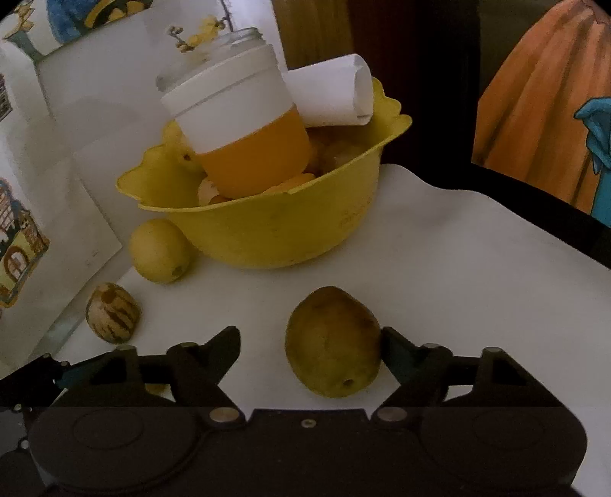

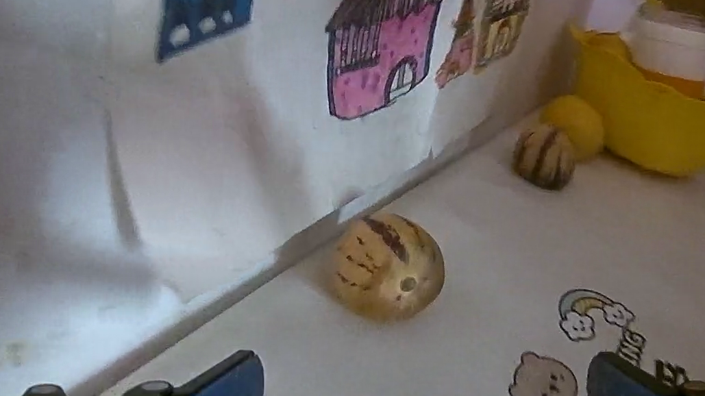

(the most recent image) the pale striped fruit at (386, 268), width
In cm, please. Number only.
5.1
